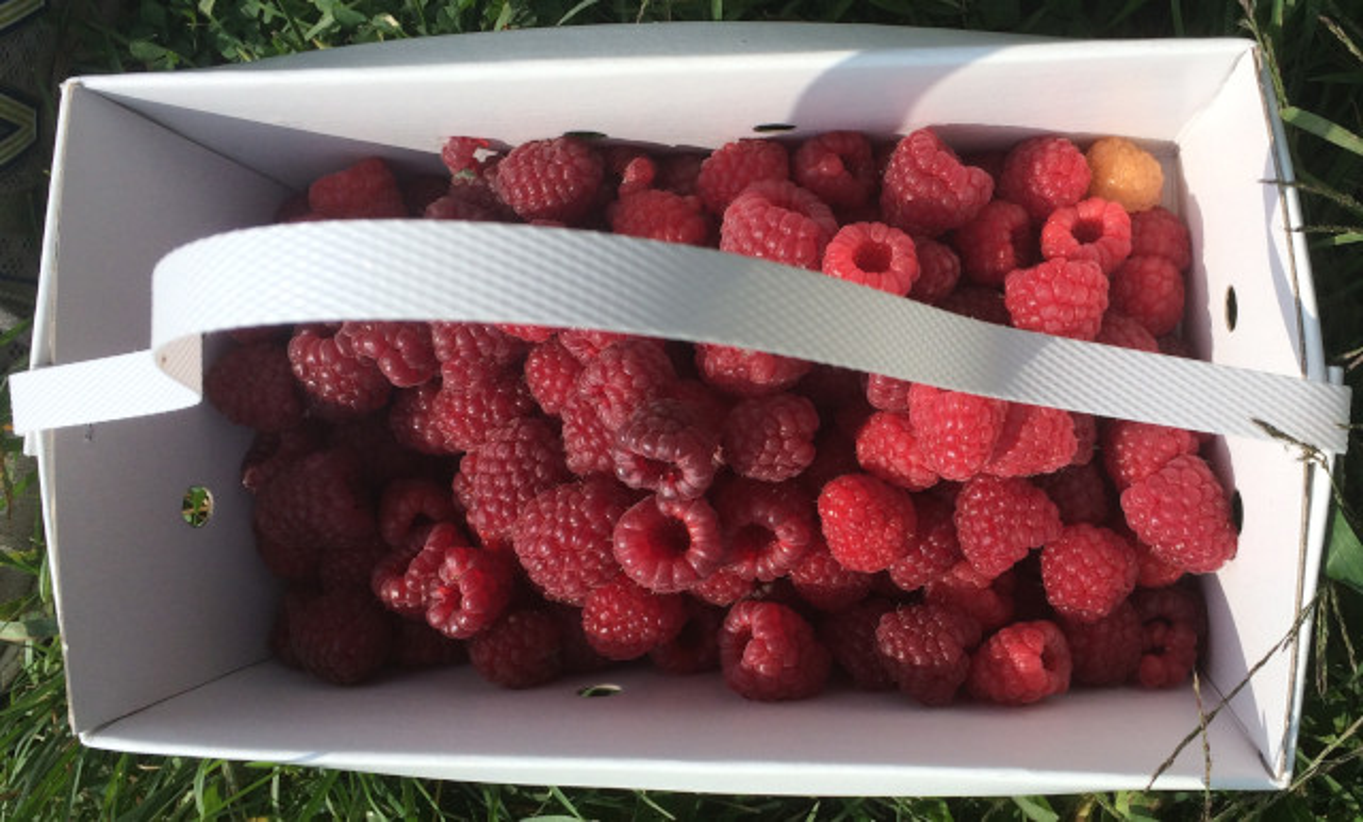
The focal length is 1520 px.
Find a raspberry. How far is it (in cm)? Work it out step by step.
Position in the image: (571, 537)
Opposite edges: (544, 595), (599, 478)
Size in pixels = sqrt((599 - 544)^2 + (595 - 478)^2) = 129 px
Physical size: about 2.5 cm
Distance from the camera = focal length * physical size / size in pixels = 1520 * 2.5 / 129 = 29.5 cm
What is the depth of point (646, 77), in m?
0.29
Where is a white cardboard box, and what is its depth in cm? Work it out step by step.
Position in the image: (639, 88)
Opposite edges: (43, 439), (1321, 375)
Size in pixels = sqrt((1321 - 43)^2 + (439 - 375)^2) = 1280 px
Physical size: about 24.6 cm
Distance from the camera = focal length * physical size / size in pixels = 1520 * 24.6 / 1280 = 29.2 cm
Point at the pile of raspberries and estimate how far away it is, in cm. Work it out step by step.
Position in the image: (742, 444)
Opposite edges: (248, 461), (1202, 435)
Size in pixels = sqrt((1202 - 248)^2 + (461 - 435)^2) = 954 px
Physical size: about 19.1 cm
Distance from the camera = focal length * physical size / size in pixels = 1520 * 19.1 / 954 = 30.4 cm
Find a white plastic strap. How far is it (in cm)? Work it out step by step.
Position in the image: (642, 307)
Opposite edges: (13, 382), (1344, 392)
Size in pixels = sqrt((1344 - 13)^2 + (392 - 382)^2) = 1331 px
Physical size: about 20.4 cm
Distance from the camera = focal length * physical size / size in pixels = 1520 * 20.4 / 1331 = 23.3 cm
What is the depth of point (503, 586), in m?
0.31
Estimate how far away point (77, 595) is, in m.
0.29
